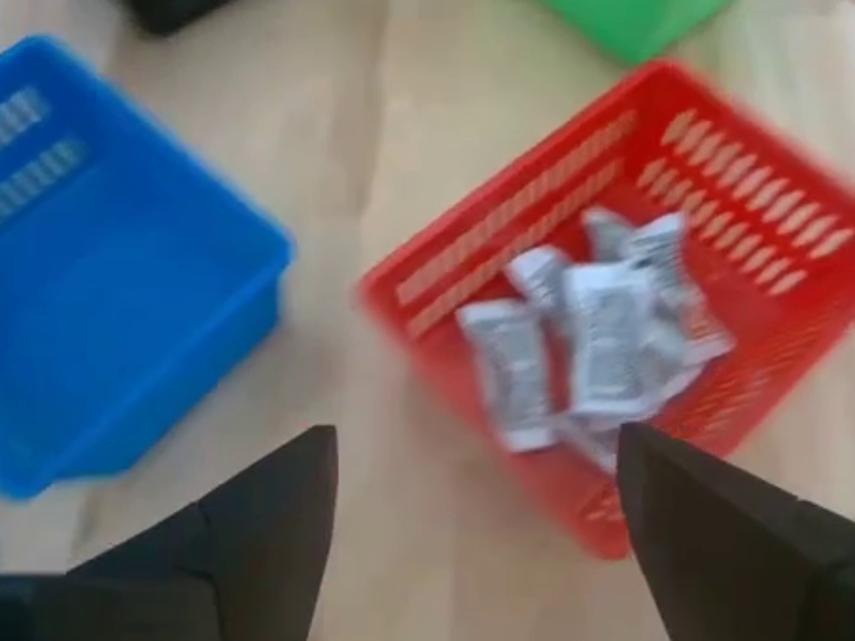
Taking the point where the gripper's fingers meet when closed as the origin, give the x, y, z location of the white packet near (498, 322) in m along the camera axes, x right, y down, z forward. [0.018, -0.027, 0.131]
